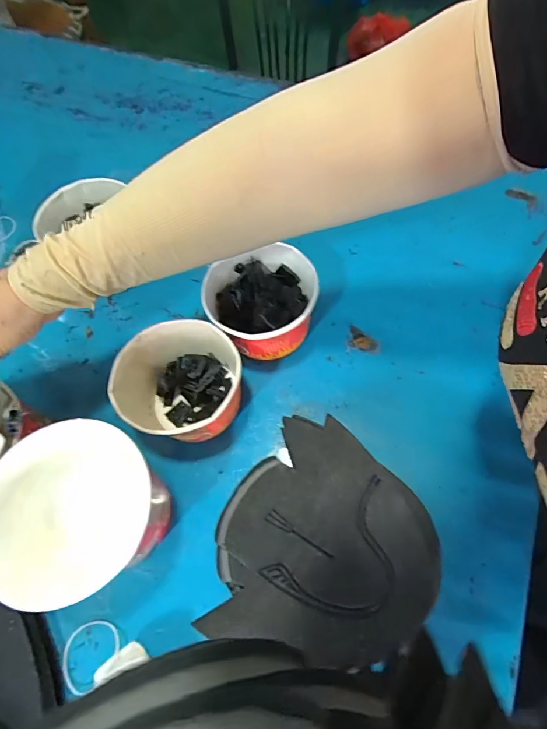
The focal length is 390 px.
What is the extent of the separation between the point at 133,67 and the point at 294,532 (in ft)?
2.659

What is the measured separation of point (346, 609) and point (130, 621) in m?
0.199

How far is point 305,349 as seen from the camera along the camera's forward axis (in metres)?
0.461

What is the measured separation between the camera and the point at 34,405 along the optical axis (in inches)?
17.67

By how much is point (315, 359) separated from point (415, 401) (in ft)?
0.404

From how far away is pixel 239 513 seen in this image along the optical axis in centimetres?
34.9

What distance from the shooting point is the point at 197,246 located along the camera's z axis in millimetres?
289

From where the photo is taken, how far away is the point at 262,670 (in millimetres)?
121

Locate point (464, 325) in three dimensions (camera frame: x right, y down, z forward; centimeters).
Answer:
(23.6, -4.7, 45.9)

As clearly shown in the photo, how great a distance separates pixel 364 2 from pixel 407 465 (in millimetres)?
2392

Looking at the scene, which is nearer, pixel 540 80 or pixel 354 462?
pixel 540 80

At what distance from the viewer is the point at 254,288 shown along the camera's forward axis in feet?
1.443

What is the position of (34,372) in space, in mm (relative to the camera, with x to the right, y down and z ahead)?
(-274, 9, 466)

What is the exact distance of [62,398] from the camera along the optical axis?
455mm

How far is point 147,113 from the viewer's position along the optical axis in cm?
66.1

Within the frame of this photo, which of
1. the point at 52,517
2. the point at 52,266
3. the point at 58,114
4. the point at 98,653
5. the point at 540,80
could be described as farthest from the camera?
the point at 58,114

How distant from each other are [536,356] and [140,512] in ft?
0.986

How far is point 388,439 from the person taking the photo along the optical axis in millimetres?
408

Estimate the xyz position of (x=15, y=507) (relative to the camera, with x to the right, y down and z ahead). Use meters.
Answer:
(-0.200, 0.113, 0.316)

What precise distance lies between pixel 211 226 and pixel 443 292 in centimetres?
33.5

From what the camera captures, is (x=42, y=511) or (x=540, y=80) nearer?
(x=540, y=80)

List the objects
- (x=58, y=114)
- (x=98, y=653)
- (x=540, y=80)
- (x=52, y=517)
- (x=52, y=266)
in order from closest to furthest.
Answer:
1. (x=540, y=80)
2. (x=52, y=266)
3. (x=52, y=517)
4. (x=98, y=653)
5. (x=58, y=114)
